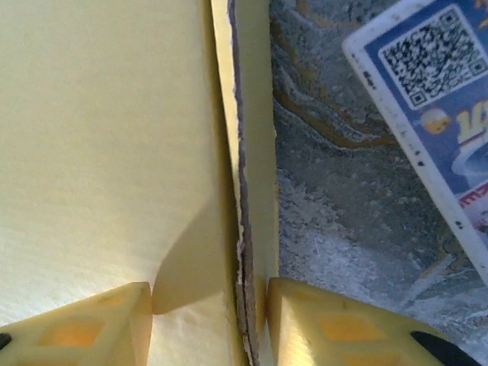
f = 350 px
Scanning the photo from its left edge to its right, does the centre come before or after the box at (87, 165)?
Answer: After.
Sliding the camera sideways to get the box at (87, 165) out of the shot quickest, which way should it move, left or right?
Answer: Right.
